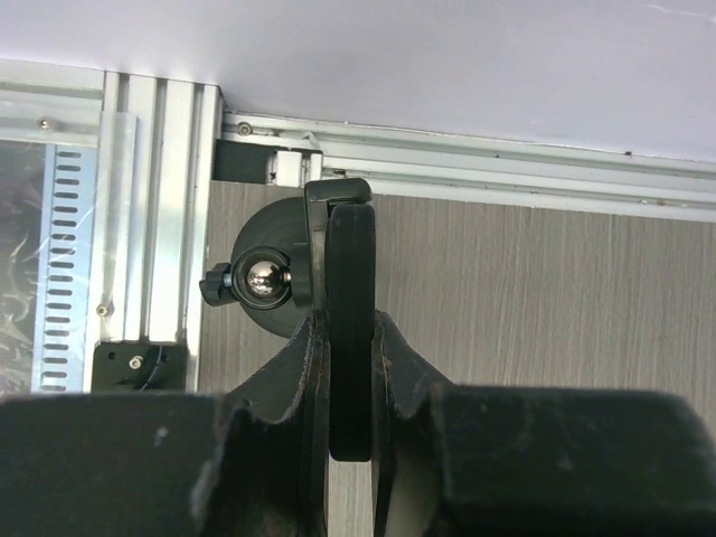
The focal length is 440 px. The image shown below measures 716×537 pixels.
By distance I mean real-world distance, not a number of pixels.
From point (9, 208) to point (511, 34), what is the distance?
0.388 meters

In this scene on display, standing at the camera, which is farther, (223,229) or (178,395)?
(223,229)

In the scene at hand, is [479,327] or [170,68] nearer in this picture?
[170,68]

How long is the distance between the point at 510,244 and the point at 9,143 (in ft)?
1.385

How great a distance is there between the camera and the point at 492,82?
0.329 m

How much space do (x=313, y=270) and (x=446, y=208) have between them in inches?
9.78

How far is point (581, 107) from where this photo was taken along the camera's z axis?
1.187ft

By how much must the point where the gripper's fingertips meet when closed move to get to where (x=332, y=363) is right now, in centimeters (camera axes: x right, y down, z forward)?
(-0.4, 0.7, -3.1)

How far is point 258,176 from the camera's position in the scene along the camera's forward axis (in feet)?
1.253

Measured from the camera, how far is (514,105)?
1.199ft

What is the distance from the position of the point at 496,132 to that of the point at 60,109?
379 mm

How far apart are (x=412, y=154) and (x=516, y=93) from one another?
106mm

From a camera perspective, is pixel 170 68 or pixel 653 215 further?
pixel 653 215

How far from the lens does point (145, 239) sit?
0.355 m

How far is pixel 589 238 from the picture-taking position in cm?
40.6

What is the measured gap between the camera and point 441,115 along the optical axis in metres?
0.397

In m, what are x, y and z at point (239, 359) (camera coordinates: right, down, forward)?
(-0.099, 0.074, 0.365)

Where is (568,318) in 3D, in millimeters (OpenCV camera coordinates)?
(193, 44, 402)

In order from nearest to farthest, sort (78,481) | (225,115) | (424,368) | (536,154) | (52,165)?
(78,481)
(424,368)
(52,165)
(225,115)
(536,154)

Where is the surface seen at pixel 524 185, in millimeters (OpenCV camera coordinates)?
(157, -81, 415)

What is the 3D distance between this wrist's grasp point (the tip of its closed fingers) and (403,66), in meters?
0.238

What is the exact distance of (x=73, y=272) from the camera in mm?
346

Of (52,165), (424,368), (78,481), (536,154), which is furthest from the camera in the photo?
(536,154)

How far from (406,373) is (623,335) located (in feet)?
1.302

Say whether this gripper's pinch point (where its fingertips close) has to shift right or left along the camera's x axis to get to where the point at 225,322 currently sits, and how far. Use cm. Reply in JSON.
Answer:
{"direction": "left", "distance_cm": 10.7}

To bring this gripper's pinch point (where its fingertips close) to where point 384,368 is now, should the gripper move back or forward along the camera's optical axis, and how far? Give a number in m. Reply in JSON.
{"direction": "back", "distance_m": 0.053}

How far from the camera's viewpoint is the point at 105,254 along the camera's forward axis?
349 millimetres
